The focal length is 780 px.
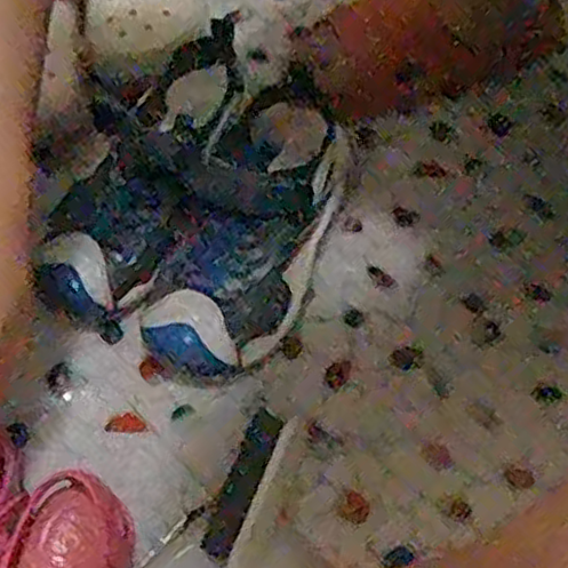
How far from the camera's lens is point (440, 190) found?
57.8 cm

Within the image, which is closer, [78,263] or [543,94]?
[78,263]

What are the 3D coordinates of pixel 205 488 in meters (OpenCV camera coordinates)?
(-0.050, 0.130, 0.489)

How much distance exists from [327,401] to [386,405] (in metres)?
0.040

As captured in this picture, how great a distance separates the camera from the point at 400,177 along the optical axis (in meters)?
0.581

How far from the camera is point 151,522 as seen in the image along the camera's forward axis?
18.78 inches

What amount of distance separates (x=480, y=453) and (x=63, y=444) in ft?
0.872

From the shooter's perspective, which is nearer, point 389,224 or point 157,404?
point 157,404

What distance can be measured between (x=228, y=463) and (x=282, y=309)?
10.7cm

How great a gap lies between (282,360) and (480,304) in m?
0.145

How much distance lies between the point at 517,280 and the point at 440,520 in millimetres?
178

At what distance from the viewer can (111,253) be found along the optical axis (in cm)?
50.9

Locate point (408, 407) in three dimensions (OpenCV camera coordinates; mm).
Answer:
(83, 83, 518)

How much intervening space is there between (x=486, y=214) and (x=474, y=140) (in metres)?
0.058

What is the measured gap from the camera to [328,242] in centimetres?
56.1

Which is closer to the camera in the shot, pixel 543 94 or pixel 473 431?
pixel 473 431

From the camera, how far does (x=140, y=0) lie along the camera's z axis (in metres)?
0.598

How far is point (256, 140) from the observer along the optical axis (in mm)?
544

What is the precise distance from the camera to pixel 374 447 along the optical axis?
50.6cm

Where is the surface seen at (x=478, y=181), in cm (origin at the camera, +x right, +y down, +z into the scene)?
(14.3, -7.6, 57.6)

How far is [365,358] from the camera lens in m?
0.535
